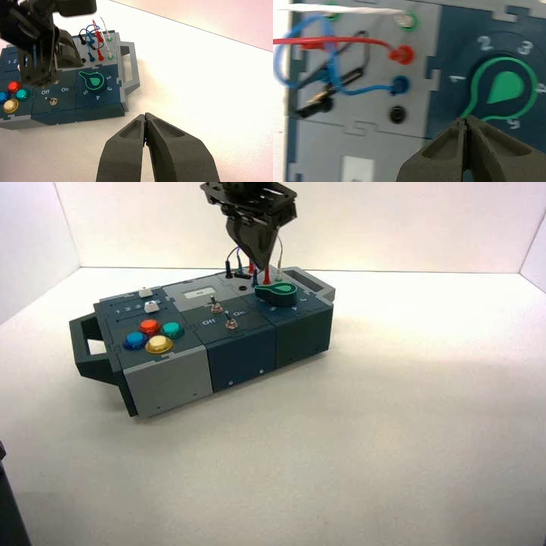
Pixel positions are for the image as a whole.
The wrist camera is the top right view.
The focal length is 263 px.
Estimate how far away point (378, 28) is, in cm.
18.8
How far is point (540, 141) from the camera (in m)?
0.196
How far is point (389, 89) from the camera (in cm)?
19.3
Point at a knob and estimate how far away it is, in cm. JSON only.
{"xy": [506, 87], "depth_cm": 16.9}
